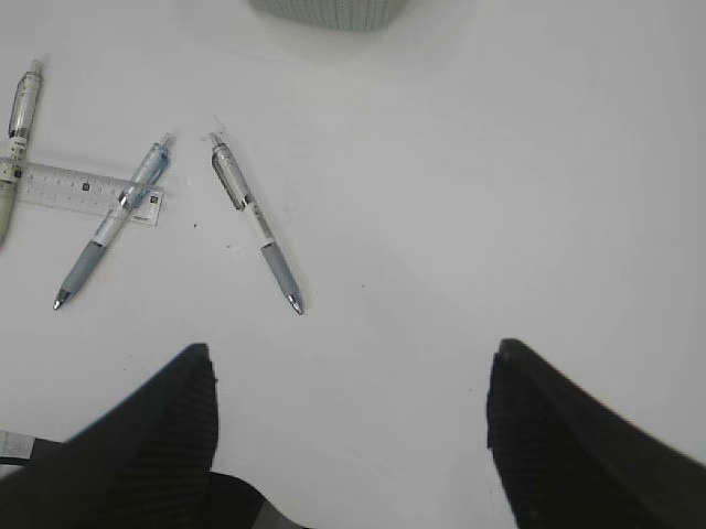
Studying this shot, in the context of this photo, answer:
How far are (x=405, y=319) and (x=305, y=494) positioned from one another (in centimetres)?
14.1

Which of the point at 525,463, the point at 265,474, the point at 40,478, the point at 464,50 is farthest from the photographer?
the point at 464,50

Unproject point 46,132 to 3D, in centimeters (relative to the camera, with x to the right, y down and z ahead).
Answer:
(-23.2, -8.4, 41.1)

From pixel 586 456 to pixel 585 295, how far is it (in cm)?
34.5

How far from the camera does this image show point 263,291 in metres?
0.397

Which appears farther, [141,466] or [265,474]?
[265,474]

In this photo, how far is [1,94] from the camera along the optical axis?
1.358 ft

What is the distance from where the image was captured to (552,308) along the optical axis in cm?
39.4

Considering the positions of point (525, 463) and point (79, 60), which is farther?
point (79, 60)

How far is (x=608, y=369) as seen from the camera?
389mm

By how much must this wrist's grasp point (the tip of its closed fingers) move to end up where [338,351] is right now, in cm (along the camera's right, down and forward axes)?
(-1.1, 5.2, 27.1)

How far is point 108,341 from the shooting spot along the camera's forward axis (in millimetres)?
394

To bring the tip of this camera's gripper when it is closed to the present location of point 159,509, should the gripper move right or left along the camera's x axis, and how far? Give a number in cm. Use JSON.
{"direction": "left", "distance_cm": 3.0}

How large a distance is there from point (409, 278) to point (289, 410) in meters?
0.128

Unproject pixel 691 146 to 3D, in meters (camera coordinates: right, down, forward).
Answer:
(0.249, -0.073, 0.404)

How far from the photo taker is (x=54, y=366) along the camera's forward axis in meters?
0.393

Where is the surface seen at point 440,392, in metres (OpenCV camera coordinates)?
(0.061, 0.107, 0.388)

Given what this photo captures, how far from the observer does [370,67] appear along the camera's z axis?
0.414 meters

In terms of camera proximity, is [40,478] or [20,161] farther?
[20,161]

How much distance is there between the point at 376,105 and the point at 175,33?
0.164 meters

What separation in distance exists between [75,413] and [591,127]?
430 millimetres

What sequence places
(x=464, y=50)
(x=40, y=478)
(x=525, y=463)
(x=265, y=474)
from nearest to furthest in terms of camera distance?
(x=40, y=478) < (x=525, y=463) < (x=265, y=474) < (x=464, y=50)

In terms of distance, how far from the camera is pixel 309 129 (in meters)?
0.410

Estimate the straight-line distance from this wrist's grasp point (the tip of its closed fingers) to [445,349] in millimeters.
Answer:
283

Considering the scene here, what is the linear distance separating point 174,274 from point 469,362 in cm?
22.3

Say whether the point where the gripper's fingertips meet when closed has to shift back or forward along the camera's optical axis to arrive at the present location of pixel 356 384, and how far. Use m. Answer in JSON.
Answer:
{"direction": "forward", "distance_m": 0.268}

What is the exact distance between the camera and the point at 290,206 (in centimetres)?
40.4
